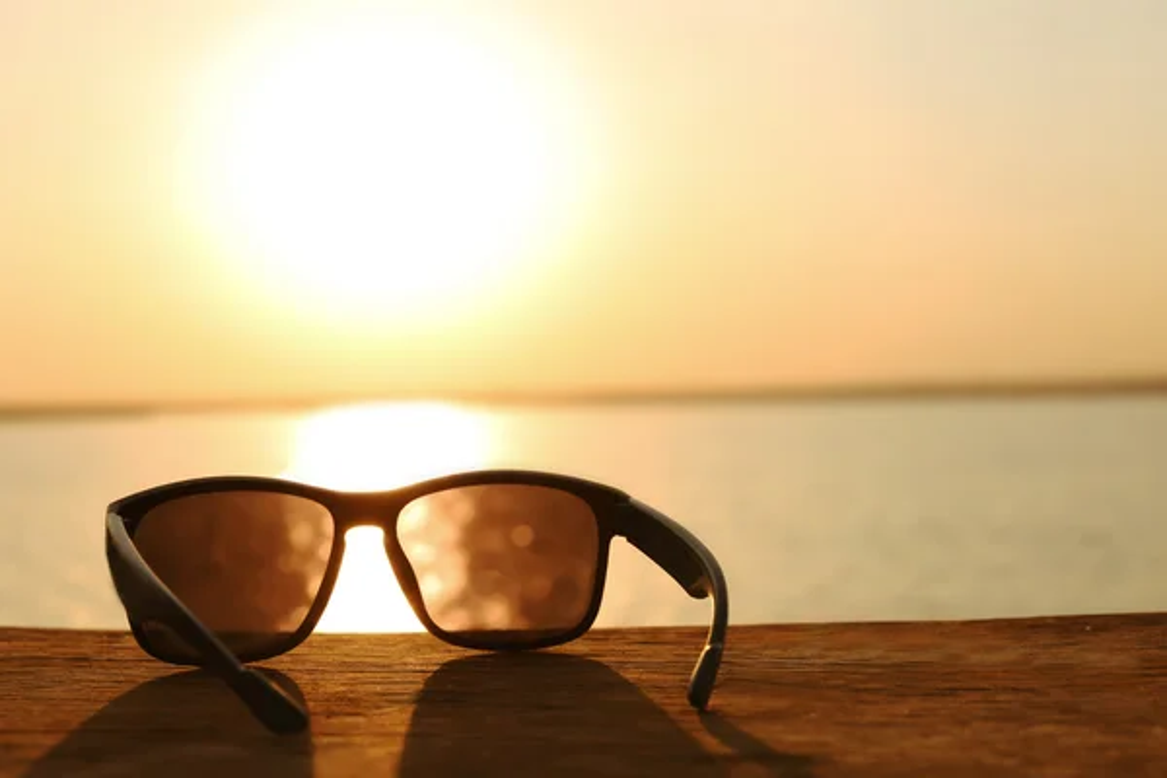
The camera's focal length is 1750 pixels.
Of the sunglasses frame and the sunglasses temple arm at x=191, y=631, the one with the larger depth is the sunglasses frame.
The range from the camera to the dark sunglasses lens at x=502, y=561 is nineteen inches.
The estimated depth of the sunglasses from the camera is nineteen inches.
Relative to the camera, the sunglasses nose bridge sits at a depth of nineteen inches.
